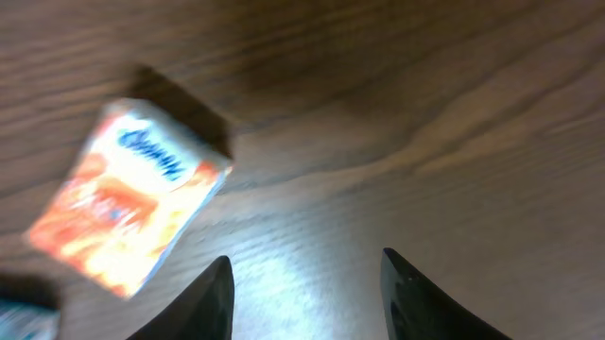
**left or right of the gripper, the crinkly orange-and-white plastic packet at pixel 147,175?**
Left

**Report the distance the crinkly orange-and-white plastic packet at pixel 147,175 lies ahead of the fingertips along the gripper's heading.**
4.2 centimetres

